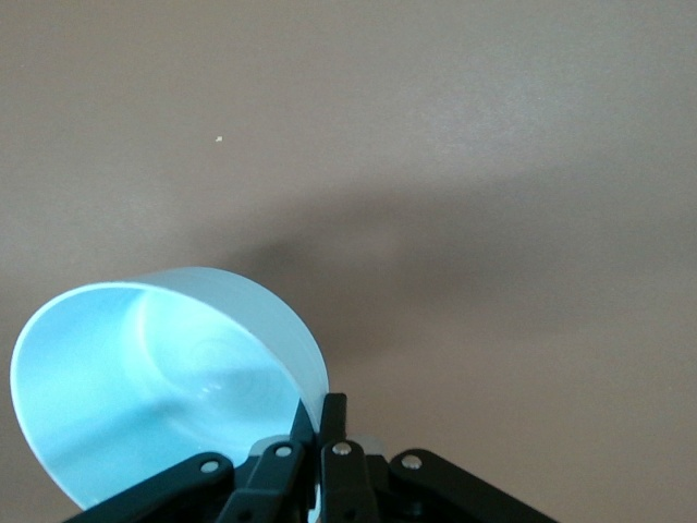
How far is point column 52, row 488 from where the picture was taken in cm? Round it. approx. 43 centimetres
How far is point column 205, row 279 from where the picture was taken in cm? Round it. approx. 14 centimetres
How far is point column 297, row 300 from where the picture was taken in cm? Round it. approx. 34 centimetres
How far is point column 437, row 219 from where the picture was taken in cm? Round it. approx. 31 centimetres
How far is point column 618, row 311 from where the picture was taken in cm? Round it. approx. 31 centimetres
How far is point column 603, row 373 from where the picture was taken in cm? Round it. approx. 32 centimetres
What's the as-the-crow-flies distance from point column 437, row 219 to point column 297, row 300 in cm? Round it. approx. 13 centimetres
